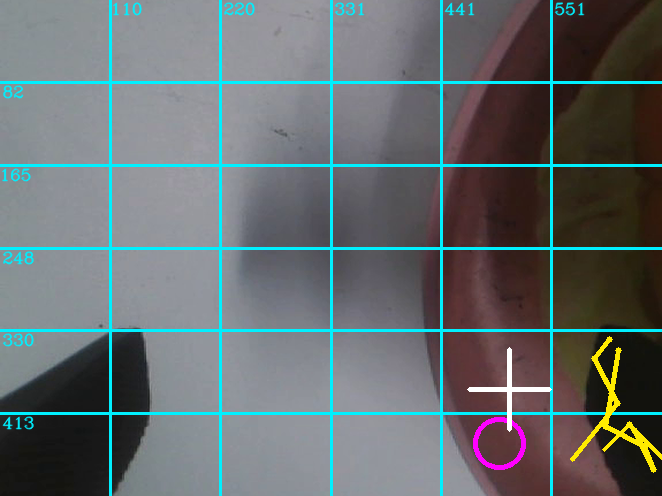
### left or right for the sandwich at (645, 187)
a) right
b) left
a) right

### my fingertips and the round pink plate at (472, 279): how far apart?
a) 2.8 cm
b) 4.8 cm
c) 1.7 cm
b) 4.8 cm

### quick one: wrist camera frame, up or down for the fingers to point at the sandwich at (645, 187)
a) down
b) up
b) up

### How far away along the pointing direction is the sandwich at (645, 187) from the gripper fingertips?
1.4 cm

